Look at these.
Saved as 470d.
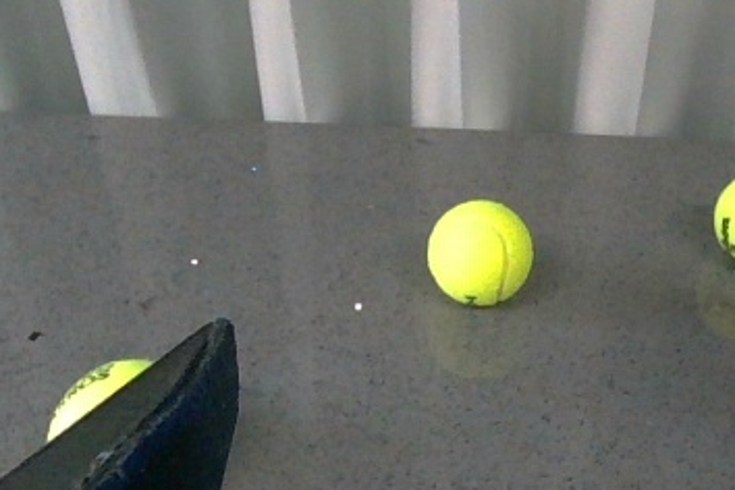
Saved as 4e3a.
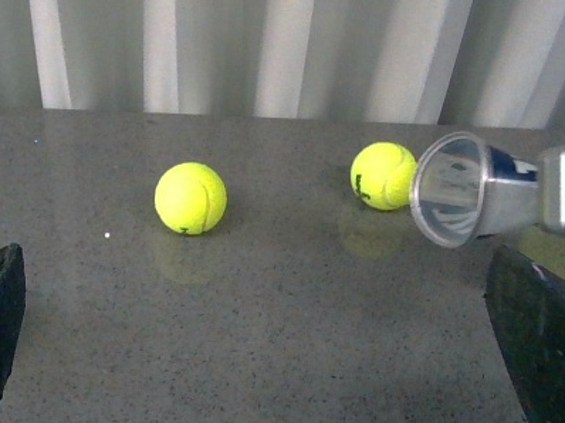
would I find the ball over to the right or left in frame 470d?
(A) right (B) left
A
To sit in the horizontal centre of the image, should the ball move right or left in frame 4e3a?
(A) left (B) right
B
